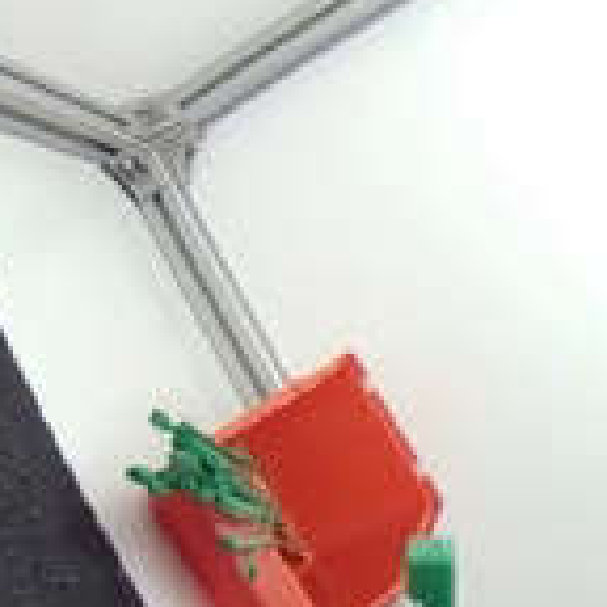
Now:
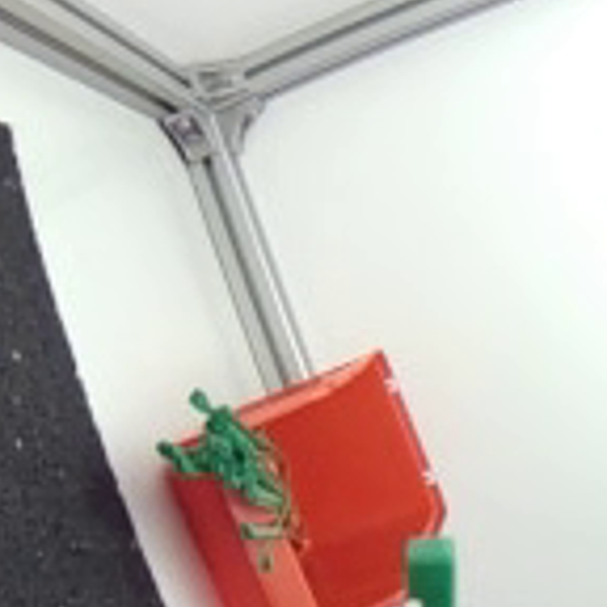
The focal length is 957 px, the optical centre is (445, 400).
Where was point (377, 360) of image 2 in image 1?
[348, 362]
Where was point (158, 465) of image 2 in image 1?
[133, 492]
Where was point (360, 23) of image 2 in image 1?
[284, 36]
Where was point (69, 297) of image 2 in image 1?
[27, 343]
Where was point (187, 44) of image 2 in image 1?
[118, 85]
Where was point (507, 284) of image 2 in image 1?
[470, 268]
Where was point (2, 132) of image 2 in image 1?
out of view
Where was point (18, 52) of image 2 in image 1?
out of view
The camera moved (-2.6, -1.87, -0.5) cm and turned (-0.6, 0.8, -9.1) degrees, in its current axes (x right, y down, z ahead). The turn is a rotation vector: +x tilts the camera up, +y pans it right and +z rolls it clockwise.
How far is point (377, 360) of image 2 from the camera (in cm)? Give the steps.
Same point in image 1: (348, 362)
Lens distortion: small
With the camera's turn undone = (348, 362) rotated by (0.6, -0.8, 9.1) degrees = (343, 336)
Parallax in x = 343 − 377 = -34 px
Pixels from centre = 343 − 445 = -102 px
Depth = (focal length × move right − pixels from centre × move ahead) ÷ parallax = (957 × (-2.6) − (-102) × (-0.5)) ÷ (-34) = (-2488.2 − 51) ÷ (-34) = -2539.2 ÷ (-34) = 74.7 cm
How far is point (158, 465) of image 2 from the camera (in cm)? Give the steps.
Same point in image 1: (133, 492)
Lens distortion: too large to triangulate
Depth by eye ≈ 58.8 cm
